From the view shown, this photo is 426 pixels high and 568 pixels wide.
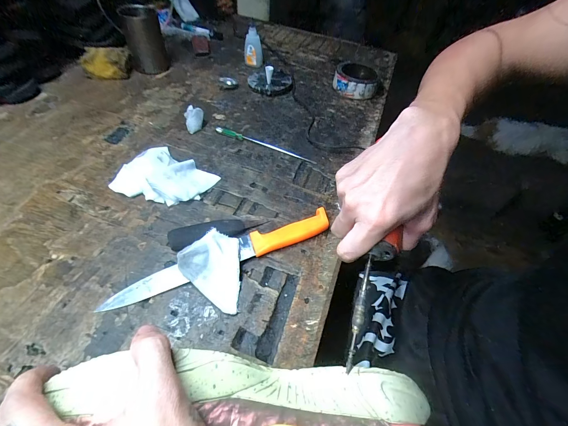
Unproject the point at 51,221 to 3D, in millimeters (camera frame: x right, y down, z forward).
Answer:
(-310, 11, 361)

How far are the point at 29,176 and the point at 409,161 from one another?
0.521 m

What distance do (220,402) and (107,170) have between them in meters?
0.397

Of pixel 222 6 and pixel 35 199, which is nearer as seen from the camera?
pixel 35 199

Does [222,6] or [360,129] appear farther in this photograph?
[222,6]

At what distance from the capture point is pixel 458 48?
1.059 feet

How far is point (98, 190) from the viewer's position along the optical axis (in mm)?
401

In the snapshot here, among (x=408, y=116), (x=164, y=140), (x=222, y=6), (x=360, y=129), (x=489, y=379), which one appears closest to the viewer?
(x=408, y=116)

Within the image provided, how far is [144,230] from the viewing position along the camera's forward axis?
36.5 cm

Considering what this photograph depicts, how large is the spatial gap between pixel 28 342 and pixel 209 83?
554 millimetres

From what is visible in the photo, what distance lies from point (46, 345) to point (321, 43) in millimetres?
927

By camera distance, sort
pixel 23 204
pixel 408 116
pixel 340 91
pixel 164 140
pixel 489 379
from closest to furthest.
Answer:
pixel 408 116, pixel 489 379, pixel 23 204, pixel 164 140, pixel 340 91

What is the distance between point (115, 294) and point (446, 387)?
15.05 inches

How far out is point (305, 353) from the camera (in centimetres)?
28.8

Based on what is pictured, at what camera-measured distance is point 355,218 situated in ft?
0.754

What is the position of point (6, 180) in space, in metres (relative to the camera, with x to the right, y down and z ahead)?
(-0.410, -0.048, 0.399)

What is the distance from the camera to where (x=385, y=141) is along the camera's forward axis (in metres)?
0.237

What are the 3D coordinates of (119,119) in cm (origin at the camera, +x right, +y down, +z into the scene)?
(-31.4, -17.8, 51.4)

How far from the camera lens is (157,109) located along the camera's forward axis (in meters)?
0.545

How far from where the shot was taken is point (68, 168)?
422 mm

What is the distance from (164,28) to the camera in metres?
0.776

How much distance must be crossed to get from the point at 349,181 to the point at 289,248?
0.504ft

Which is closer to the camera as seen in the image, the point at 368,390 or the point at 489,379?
the point at 368,390
